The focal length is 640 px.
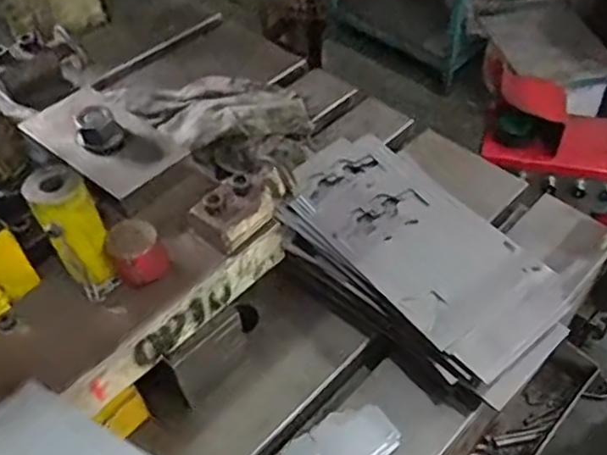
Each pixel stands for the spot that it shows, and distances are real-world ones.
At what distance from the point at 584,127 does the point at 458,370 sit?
793 millimetres

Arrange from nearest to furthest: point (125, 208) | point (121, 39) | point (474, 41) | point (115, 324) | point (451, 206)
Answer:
1. point (115, 324)
2. point (125, 208)
3. point (451, 206)
4. point (121, 39)
5. point (474, 41)

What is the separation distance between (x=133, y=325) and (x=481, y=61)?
2.358m

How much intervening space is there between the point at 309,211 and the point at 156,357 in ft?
0.736

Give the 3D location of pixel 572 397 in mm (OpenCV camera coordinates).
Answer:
(386, 243, 863)

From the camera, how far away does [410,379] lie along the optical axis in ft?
1.985

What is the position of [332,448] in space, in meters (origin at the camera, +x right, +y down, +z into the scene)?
(0.025, 0.192, 0.540)

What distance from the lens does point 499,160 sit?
1.218m

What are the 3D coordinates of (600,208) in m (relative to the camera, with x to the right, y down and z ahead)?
(0.591, -0.040, 1.224)

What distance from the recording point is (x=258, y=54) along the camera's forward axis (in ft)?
3.504

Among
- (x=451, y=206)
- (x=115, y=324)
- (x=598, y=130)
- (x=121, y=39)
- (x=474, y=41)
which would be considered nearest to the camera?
(x=115, y=324)

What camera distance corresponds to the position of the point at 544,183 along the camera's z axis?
120.8 centimetres

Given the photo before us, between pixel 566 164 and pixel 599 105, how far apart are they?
1.407m

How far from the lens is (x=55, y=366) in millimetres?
492

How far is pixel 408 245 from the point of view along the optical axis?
0.638 m

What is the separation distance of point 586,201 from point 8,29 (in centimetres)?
102.0

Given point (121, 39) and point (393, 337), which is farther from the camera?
point (121, 39)

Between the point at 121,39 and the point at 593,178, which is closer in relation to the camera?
the point at 121,39

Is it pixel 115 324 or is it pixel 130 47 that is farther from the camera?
pixel 130 47

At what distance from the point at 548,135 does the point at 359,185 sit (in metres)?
0.609

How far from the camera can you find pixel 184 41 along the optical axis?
104.2 cm

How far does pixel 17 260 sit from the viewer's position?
1.706ft

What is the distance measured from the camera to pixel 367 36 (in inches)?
109.88
